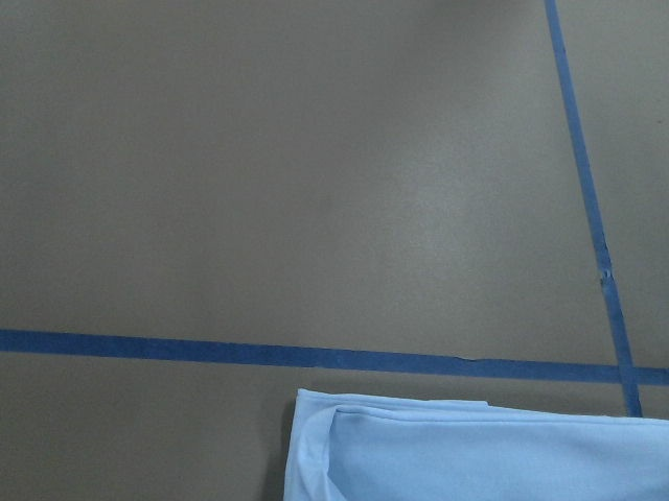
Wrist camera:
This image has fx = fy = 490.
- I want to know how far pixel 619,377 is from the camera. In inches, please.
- 10.7 inches
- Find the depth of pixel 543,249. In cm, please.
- 29.5 centimetres
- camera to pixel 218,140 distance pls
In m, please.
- 0.283 metres
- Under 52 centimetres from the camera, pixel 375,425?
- Yes
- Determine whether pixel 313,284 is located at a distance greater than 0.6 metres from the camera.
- No
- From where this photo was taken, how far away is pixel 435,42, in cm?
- 34.4 centimetres
